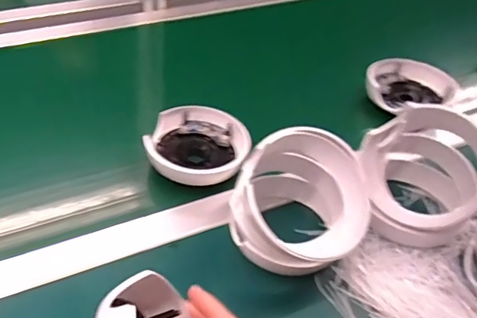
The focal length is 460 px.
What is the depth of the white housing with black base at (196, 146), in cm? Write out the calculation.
Endpoints: (142, 144), (251, 144)
Physical size ≈ 12.9 cm
Size in the image = 251 − 142 = 109 px
Distance from the camera = focal length × physical size / size in the image = 460 × 12.9 / 109 = 54.4 cm
